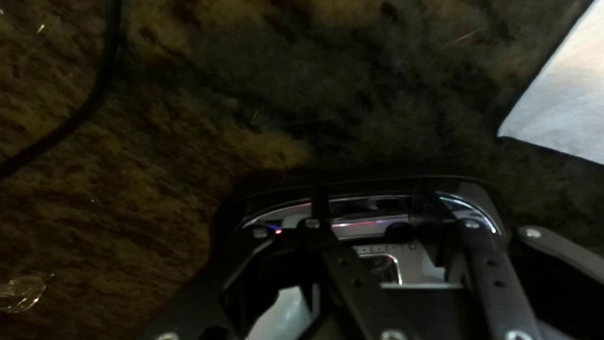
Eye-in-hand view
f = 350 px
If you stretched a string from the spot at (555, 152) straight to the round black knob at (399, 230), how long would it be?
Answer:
~11.2 cm
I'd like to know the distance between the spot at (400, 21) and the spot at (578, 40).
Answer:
~8.2 cm
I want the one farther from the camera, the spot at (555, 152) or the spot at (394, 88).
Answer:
The spot at (555, 152)
